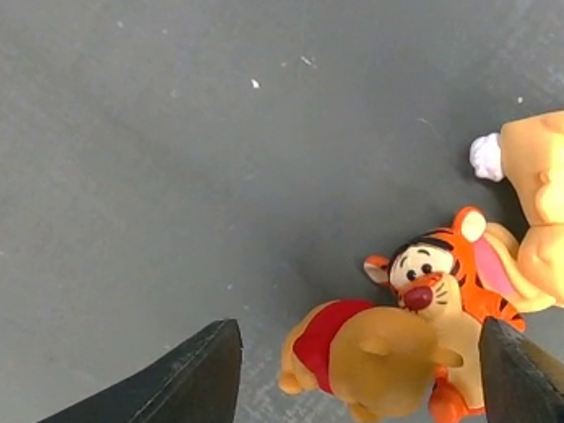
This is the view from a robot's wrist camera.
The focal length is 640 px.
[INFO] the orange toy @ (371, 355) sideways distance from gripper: right: 0.3 centimetres
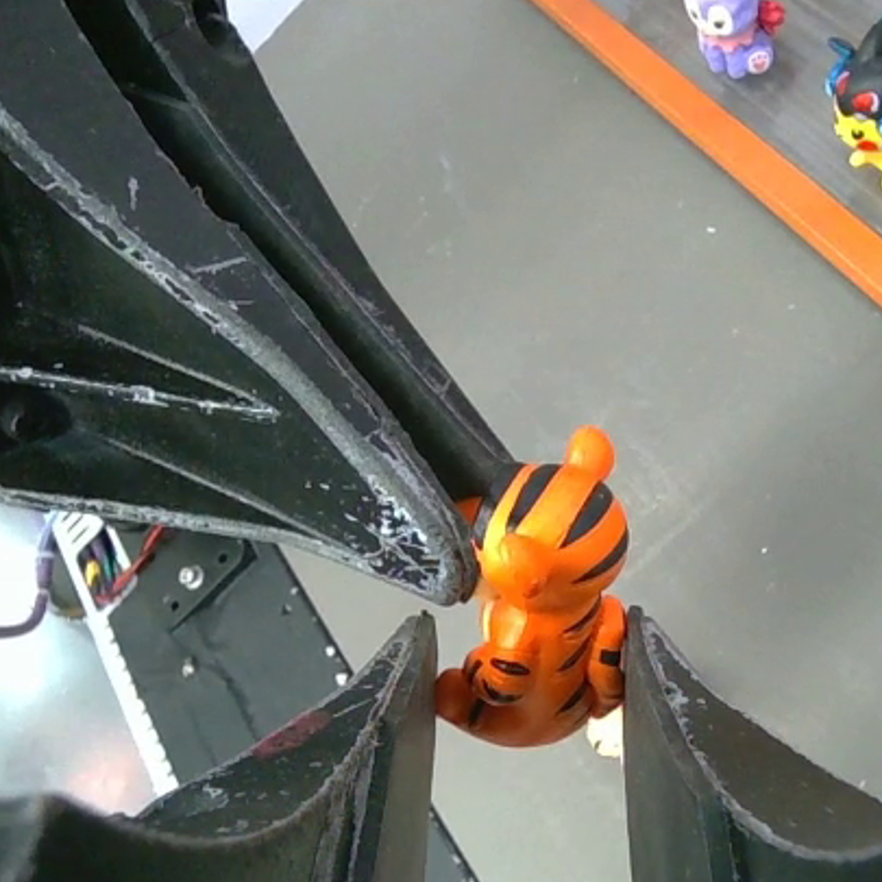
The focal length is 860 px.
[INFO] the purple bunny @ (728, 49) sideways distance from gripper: right: 8.9 centimetres
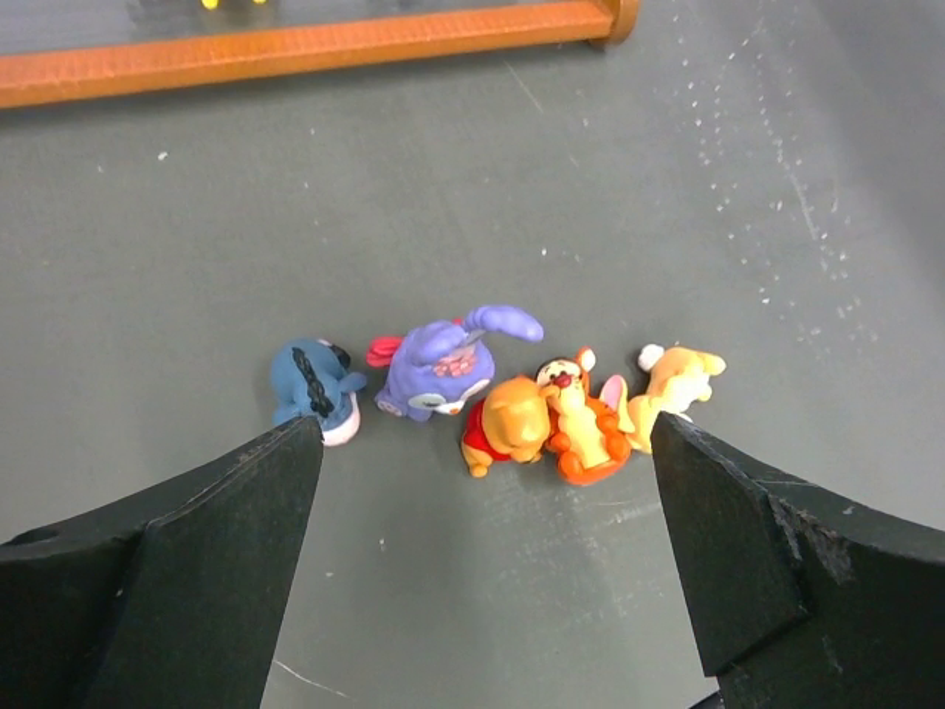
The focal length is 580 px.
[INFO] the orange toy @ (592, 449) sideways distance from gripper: right: 4.0 centimetres
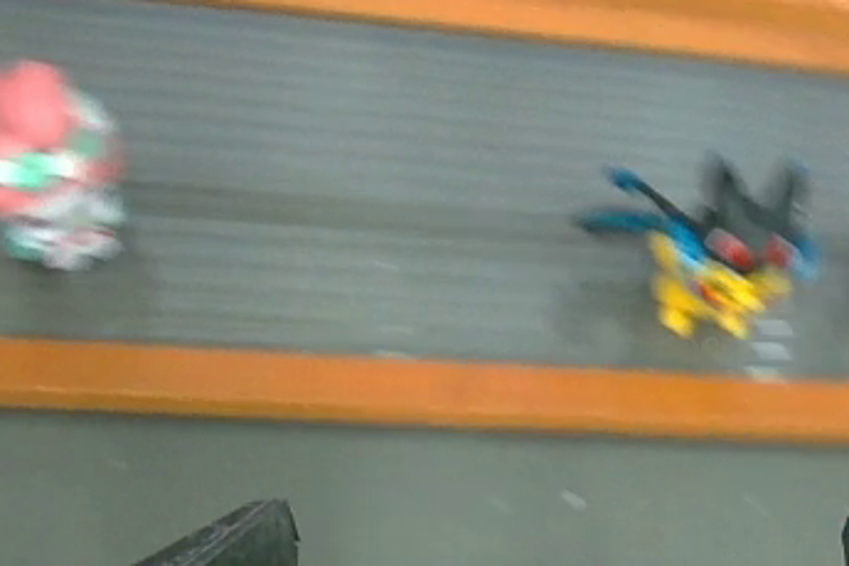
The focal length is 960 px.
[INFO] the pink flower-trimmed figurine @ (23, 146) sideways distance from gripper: left: 14.7 centimetres
